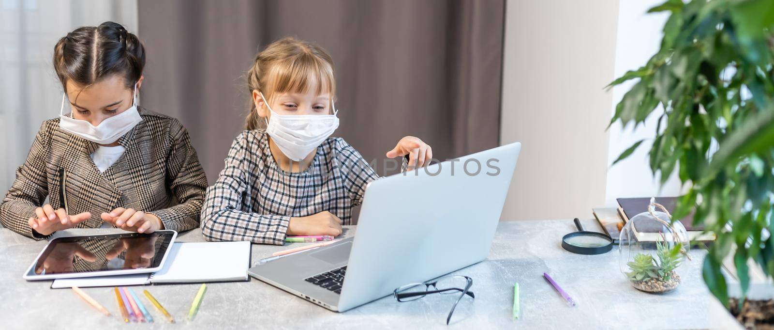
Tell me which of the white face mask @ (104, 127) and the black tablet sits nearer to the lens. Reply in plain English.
The black tablet is nearer the lens.
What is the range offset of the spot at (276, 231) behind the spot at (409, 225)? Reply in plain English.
Estimated 0.30 m.
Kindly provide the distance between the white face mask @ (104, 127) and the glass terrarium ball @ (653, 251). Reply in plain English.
That's roughly 1.00 m.
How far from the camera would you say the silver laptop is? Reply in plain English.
Close to 1.28 m.
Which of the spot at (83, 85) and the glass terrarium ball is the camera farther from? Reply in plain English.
The spot at (83, 85) sits farther back.
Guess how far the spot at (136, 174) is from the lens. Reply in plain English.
1.85 m or so.
